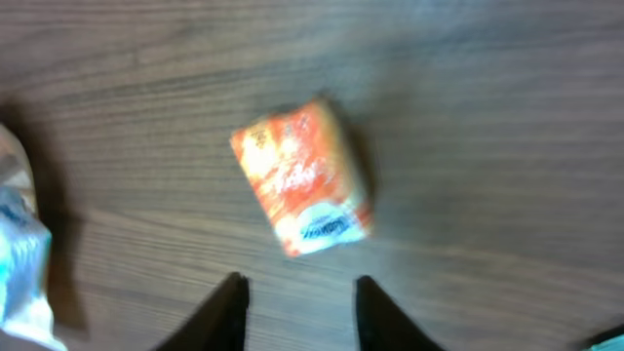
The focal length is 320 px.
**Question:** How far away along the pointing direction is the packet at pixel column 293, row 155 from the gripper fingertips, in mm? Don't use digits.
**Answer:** Seventy-two millimetres

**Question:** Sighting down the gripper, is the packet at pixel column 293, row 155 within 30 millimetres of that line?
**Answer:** Yes

